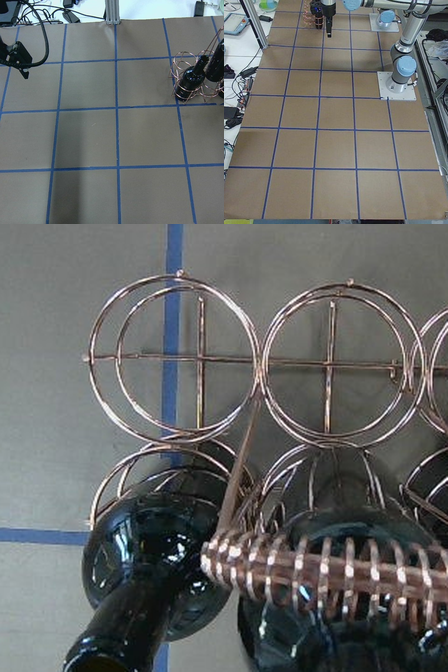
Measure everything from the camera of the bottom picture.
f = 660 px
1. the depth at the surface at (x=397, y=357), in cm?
43.9 cm.
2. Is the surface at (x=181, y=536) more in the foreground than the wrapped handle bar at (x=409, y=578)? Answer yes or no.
No.
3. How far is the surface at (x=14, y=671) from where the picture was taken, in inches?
20.0 in.
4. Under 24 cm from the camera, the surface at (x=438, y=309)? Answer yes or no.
No.
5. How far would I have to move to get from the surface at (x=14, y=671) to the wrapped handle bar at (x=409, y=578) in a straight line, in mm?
428 mm.
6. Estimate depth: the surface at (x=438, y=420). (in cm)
41.4 cm.
